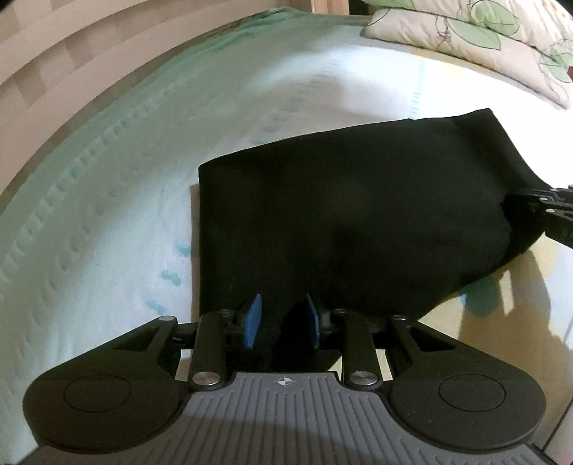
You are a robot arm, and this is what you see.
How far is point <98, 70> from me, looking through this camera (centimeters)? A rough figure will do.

approx. 33 centimeters

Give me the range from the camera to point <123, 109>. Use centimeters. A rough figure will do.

approx. 37 centimeters

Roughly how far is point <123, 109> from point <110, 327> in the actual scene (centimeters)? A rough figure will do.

approx. 40 centimeters

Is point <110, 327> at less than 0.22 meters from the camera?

yes

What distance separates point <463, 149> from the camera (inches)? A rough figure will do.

approx. 7 inches

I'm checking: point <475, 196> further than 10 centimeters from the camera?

yes

